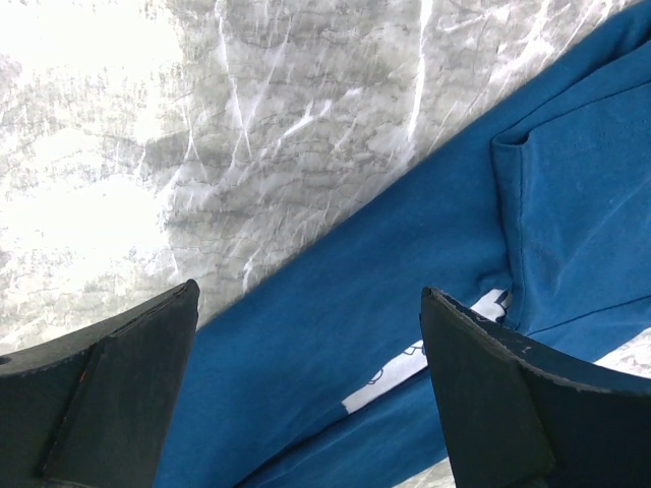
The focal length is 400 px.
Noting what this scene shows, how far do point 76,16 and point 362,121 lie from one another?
0.123 meters

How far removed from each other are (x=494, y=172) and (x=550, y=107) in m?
0.042

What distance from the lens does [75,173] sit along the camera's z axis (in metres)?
0.172

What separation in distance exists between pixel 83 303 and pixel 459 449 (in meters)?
0.182

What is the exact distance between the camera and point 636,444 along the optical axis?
51mm

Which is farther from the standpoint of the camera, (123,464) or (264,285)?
(264,285)

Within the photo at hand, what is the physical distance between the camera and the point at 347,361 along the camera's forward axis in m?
0.248

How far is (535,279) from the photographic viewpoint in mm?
228

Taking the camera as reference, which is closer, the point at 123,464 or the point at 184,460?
the point at 123,464

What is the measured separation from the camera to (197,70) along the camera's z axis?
166 mm

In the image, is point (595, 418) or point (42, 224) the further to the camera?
point (42, 224)

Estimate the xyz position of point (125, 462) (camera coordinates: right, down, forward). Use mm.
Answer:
(-49, 53, 96)

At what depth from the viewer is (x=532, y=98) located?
20.3 centimetres

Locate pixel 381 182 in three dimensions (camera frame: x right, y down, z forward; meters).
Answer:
(0.030, -0.033, 0.208)

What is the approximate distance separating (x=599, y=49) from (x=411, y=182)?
117mm

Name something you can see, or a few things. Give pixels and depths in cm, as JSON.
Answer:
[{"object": "blue cloth", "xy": [336, 336], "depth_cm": 23.8}]

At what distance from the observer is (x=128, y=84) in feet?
0.533

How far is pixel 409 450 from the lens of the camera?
299 millimetres
